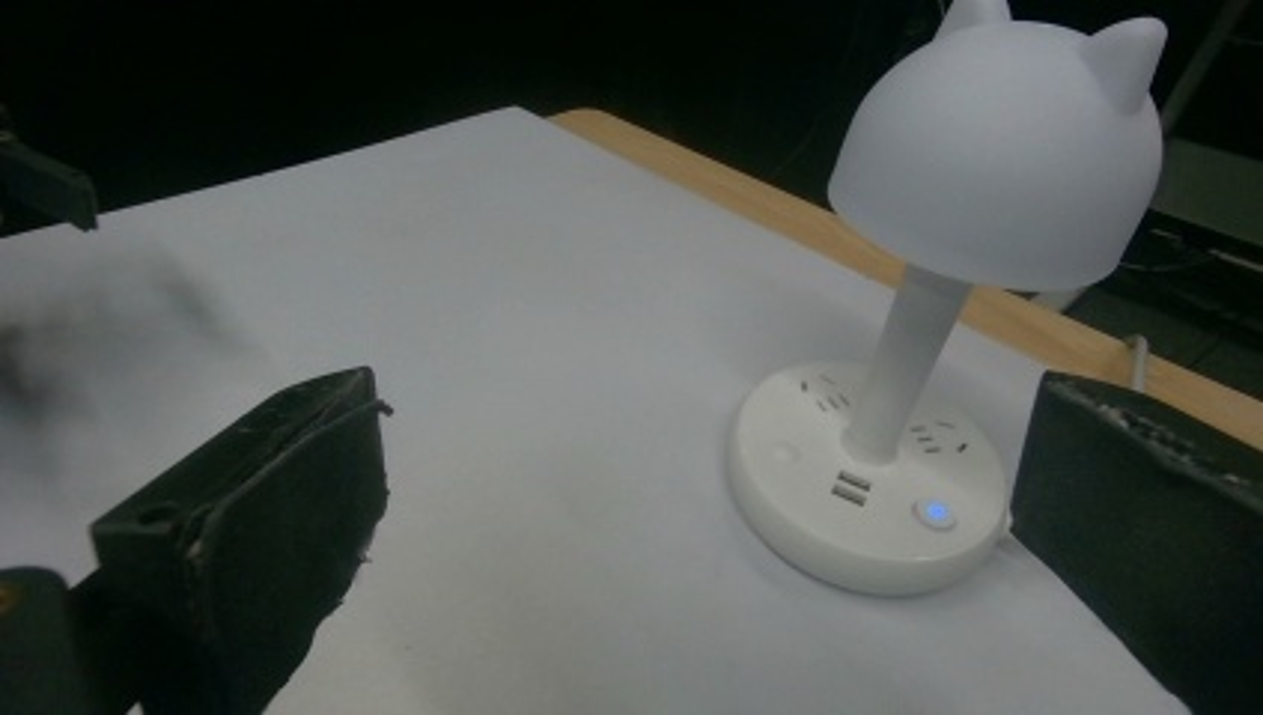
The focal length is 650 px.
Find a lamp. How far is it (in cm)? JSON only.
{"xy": [996, 171], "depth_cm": 17.1}
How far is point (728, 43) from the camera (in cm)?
151.9
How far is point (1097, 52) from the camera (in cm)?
16.7
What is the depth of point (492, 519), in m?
0.281
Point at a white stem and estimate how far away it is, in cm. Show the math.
Pixel: (930, 293)
Edge pixels: (878, 355), (927, 377)
Size in the image = √((927 - 878)² + (377 - 355)²) = 54 px
Real size ≈ 2.0 cm
Depth = focal length · real size / size in the image = 650 · 2.0 / 54 = 24.1 cm
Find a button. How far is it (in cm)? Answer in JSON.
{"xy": [930, 510], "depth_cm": 25.7}
